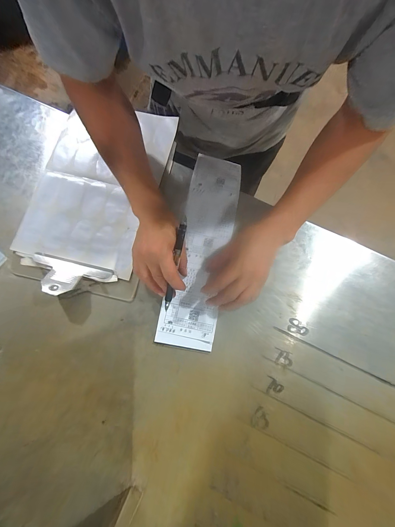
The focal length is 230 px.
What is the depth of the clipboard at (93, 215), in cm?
41.6
